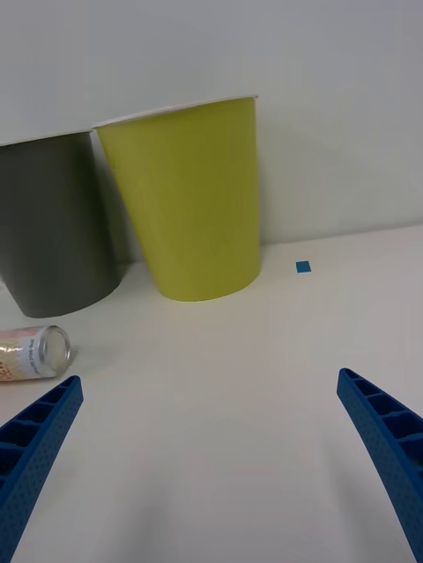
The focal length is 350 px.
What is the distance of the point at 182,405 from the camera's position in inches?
11.47

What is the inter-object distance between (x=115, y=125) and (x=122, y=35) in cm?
21.9

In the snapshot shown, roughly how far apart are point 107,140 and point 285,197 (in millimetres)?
301

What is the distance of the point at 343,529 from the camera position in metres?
0.187

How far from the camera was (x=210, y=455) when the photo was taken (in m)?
0.244

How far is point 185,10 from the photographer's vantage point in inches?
18.21

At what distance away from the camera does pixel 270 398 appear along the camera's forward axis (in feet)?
0.924

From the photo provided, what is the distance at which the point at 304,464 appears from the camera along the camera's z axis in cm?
22.4

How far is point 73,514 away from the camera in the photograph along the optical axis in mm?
221

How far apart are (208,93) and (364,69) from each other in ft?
0.723

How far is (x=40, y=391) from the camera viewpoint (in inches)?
13.44

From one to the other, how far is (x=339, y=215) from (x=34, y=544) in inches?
21.88

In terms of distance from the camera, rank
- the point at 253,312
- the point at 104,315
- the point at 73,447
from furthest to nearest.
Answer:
the point at 104,315 → the point at 253,312 → the point at 73,447

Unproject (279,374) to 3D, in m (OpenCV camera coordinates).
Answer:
(0.061, 0.082, 0.305)

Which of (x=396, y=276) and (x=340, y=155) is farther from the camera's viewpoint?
(x=340, y=155)

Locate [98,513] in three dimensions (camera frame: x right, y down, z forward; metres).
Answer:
(-0.072, 0.148, 0.219)

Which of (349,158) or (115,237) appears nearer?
(349,158)

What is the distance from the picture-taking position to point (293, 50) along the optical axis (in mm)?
473

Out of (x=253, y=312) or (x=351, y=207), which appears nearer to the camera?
(x=253, y=312)

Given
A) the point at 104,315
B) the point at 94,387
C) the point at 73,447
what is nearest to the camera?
the point at 73,447

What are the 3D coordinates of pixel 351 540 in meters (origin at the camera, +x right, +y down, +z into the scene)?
(0.075, 0.137, 0.182)

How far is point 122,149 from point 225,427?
30.0 cm

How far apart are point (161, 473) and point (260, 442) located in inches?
2.83
